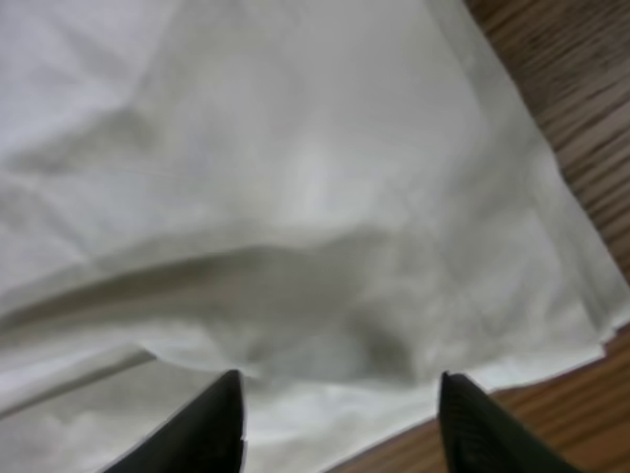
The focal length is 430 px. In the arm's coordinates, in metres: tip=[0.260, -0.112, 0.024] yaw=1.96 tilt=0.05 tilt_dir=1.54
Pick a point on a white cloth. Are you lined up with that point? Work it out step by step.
White cloth: at (252, 191)
Going straight down, the gripper lands at: (346, 303)
Offset right in the image ≈ -0.024 m
Offset up in the image ≈ 0.035 m
Image right, in the arm's axes = (cos(yaw), sin(yaw)) = (cos(1.96), sin(1.96)) = (-0.379, 0.925)
Image up, in the arm's axes = (-sin(yaw), cos(yaw)) = (-0.925, -0.379)
Move = offset right × image right + offset up × image up = -0.024 × (-0.379, 0.925) + 0.035 × (-0.925, -0.379) = (-0.023, -0.035) m
New position = tip + move = (0.260, -0.112) + (-0.023, -0.035) = (0.237, -0.147) m
Length of the move = √((-0.023)² + (-0.035)²) = 0.042 m
Lined up (within 0.02 m)? 0.042 ≥ 0.02, so no
